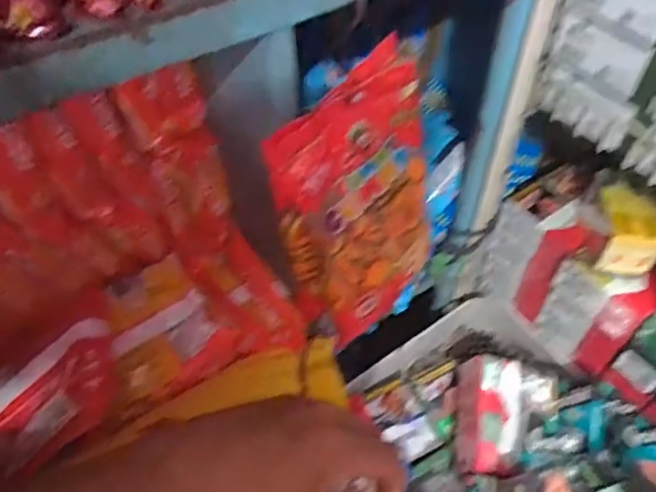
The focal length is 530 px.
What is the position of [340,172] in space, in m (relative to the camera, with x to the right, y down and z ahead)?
(0.009, -0.051, 0.367)

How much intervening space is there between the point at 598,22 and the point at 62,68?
0.369 meters

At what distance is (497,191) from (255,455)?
0.354 m

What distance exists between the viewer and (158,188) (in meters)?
0.433

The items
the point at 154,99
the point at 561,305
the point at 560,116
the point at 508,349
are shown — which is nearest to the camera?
the point at 154,99

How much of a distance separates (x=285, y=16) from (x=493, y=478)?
439 millimetres

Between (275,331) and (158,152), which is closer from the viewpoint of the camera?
(158,152)

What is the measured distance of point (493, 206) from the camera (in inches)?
21.60

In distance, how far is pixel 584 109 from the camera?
436 mm

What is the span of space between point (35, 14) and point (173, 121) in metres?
0.179

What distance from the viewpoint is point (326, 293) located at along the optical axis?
1.365ft

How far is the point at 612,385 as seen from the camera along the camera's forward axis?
53.3 cm

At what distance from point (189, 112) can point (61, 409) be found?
228mm

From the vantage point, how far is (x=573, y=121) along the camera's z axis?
44.8cm

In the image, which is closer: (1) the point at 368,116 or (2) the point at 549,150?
(1) the point at 368,116

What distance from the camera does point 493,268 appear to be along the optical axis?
2.101ft

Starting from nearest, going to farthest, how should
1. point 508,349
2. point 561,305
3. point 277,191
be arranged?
point 277,191, point 561,305, point 508,349

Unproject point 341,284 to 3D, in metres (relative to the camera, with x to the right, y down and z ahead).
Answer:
(0.011, 0.030, 0.419)

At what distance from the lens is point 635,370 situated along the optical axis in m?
0.515

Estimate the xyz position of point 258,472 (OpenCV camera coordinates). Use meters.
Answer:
(-0.041, 0.135, 0.319)

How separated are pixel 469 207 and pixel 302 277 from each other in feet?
0.714

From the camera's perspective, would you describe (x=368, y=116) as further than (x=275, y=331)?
No

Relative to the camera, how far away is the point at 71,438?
372 mm
